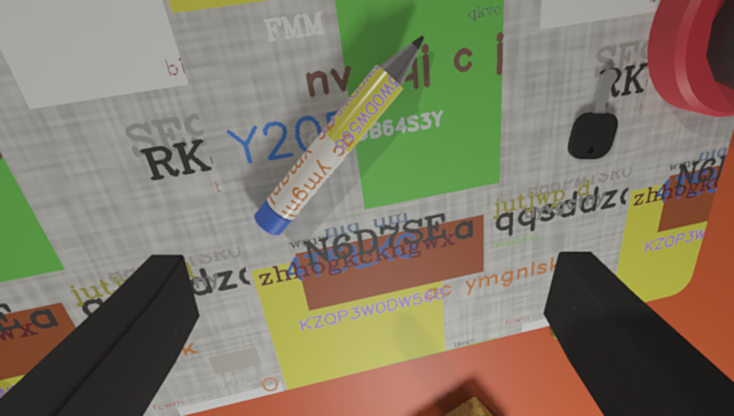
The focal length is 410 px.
### Compute the distance from the fingertips to the marker near (x=337, y=140).
9.4 centimeters

### Is the key to the gripper's left or to its right?
Right

### What's the sideways correction so the jaws line up with the spot at pixel (x=160, y=197)?
10.2 centimeters to the left

### Find the offset of the spot at pixel (x=329, y=350) from the fingertip point, expressed in the gripper frame.
2.5 centimeters to the left, 13.2 centimeters down, 9.9 centimeters forward

### Estimate how much forward motion is left before the fingertips draw level with the key.
13.2 centimeters

### Before grasping the spot at pixel (x=280, y=240), should you move the gripper right?
No

### Depth to the spot at pixel (x=280, y=240), please.
22.2 centimeters

